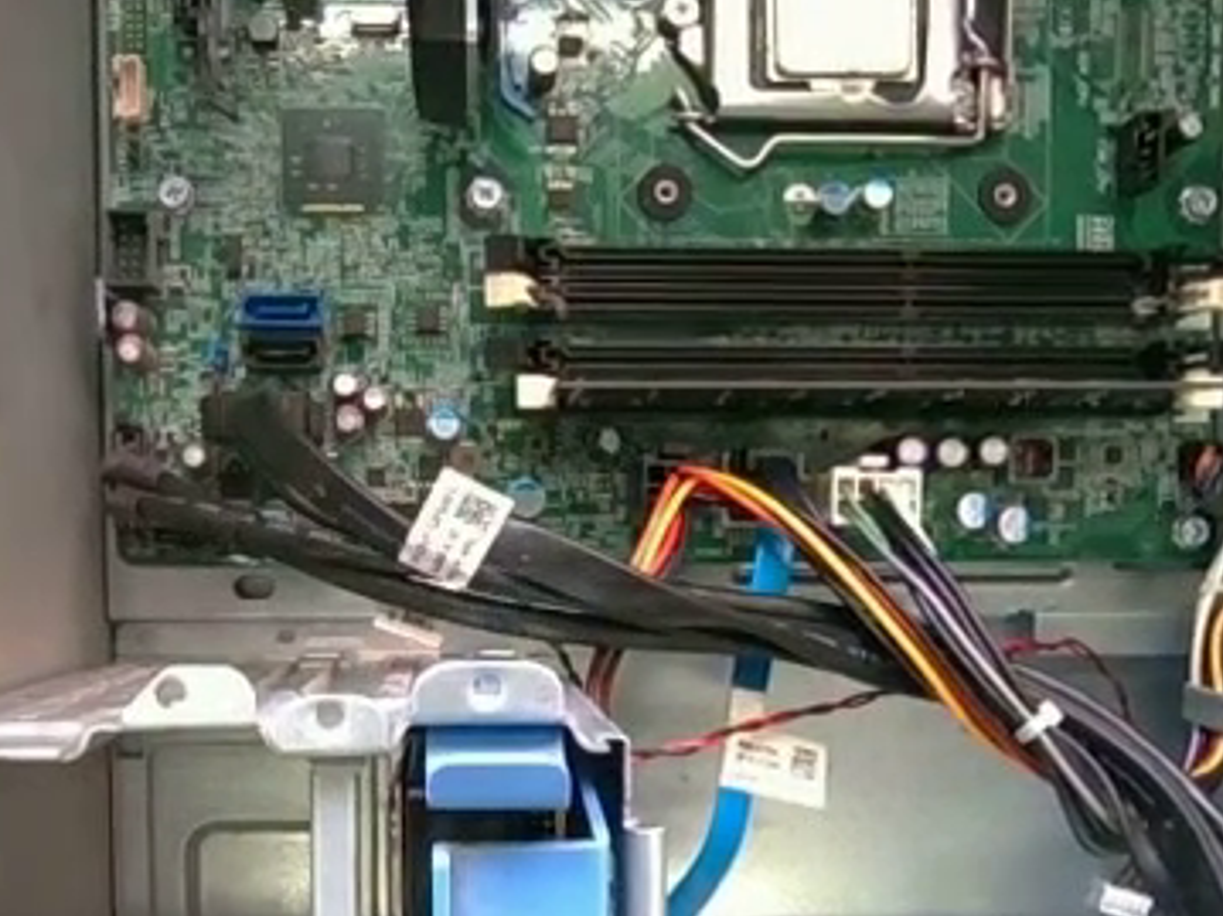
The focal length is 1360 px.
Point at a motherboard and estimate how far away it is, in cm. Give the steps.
Location: (580, 158)
Edges: (107, 192), (1221, 192)
Span in the image = 1221 - 107 = 1114 px
True span ~ 24.2 cm
Distance from the camera = focal length * true span / span in the image = 1360 * 24.2 / 1114 = 29.5 cm
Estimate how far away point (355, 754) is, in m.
0.154
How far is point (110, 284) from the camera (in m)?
0.277
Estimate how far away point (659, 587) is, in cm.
23.2
